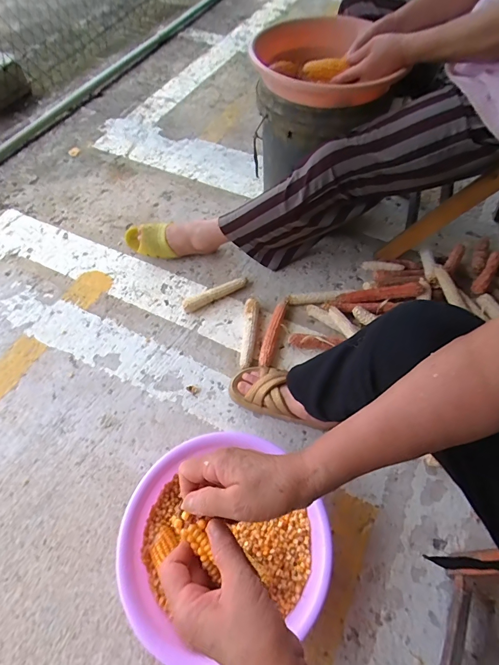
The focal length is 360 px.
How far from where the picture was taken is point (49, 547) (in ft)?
2.190

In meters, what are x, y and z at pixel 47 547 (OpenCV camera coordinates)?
(-0.375, 0.401, 0.668)

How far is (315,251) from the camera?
1.025m

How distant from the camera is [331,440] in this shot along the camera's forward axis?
300 mm

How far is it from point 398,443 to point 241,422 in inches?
20.74

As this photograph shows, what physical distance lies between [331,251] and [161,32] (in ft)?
6.183

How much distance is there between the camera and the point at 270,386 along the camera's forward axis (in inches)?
29.62

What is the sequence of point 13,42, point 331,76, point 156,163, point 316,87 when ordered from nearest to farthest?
point 316,87, point 331,76, point 156,163, point 13,42

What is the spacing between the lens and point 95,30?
73.88 inches

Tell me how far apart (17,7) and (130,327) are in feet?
5.244

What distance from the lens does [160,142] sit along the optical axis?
1.428m

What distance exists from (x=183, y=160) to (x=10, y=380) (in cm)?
95.4

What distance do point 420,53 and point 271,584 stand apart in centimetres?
108.3

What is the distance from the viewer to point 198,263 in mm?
1042

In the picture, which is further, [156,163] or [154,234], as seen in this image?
[156,163]

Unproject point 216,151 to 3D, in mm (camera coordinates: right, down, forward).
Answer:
(-128, -694, 1374)

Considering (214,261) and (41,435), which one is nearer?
(41,435)

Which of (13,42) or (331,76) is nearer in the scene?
(331,76)

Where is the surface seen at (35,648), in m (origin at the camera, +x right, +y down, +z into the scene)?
(-0.352, 0.521, 0.592)

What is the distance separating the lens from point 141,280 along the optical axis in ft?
3.300

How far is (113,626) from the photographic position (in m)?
0.606

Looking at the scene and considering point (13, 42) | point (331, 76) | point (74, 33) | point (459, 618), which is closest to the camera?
point (459, 618)

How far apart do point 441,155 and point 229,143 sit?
974 millimetres
